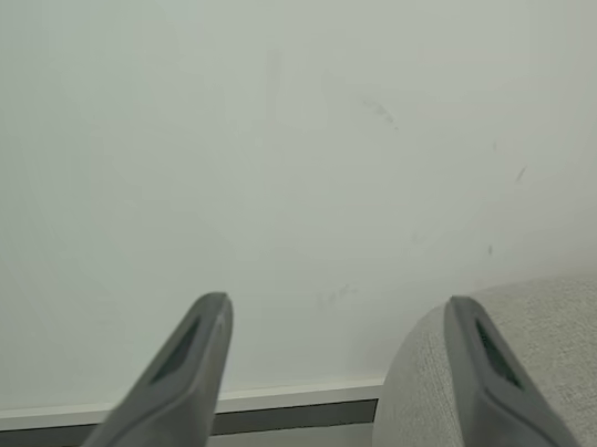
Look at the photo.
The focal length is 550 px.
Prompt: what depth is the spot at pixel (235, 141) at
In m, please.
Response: It's about 0.602 meters away.

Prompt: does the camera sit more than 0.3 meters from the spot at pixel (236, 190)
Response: Yes

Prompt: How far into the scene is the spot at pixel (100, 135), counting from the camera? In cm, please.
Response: I'd say 60.4 centimeters.

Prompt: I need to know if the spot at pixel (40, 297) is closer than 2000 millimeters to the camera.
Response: Yes

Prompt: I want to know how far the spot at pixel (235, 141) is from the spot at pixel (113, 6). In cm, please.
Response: Roughly 17.0 centimeters in a straight line.

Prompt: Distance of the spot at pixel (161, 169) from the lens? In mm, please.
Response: 616 millimeters, roughly.

